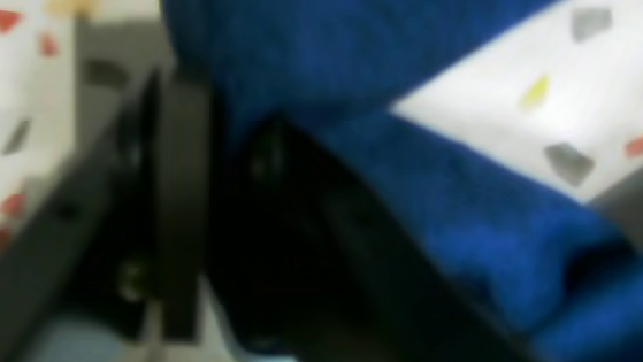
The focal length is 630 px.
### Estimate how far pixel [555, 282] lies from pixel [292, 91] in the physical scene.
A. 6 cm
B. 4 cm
A

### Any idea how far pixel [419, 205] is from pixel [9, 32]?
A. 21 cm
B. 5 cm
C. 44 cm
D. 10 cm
D

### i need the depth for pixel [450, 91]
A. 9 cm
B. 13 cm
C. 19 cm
B

